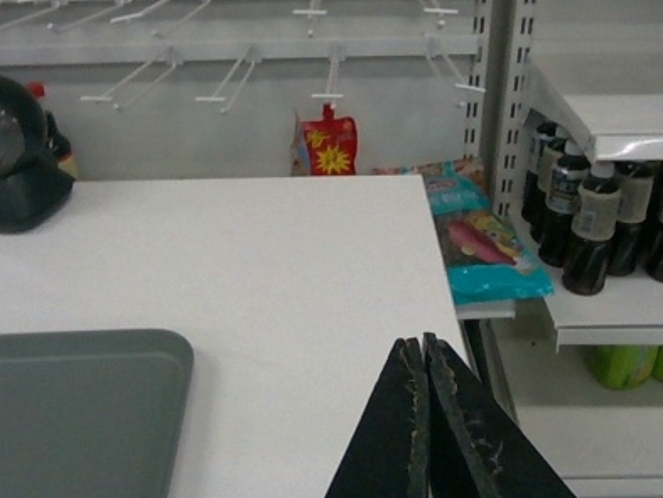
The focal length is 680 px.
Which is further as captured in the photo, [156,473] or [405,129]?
[405,129]

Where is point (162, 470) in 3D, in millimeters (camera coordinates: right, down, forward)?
(-93, 123, 388)

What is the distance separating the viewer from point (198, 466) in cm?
40.0

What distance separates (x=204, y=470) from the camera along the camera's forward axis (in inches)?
15.65

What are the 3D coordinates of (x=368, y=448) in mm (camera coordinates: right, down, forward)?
(4, 22, 77)

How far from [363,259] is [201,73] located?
638 millimetres

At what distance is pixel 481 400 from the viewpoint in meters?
0.085

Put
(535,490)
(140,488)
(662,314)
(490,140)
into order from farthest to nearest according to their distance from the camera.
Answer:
1. (490,140)
2. (662,314)
3. (140,488)
4. (535,490)

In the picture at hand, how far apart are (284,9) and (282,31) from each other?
3.4 cm

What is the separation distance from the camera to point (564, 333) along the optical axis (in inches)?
38.22

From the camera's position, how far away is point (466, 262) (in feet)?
3.024

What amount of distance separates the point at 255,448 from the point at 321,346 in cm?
9.6

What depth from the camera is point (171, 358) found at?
463 millimetres

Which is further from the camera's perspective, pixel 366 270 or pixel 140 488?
pixel 366 270

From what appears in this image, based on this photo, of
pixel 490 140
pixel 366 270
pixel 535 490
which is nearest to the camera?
pixel 535 490

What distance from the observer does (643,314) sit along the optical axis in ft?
3.205

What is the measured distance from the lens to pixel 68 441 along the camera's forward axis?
411 mm

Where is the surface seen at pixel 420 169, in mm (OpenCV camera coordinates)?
(155, -138, 1156)

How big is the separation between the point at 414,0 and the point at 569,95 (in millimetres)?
290

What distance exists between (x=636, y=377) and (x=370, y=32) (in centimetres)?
74.1

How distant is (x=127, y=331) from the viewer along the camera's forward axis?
1.539 ft

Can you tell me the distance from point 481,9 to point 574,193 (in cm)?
32.4

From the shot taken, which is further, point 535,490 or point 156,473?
point 156,473
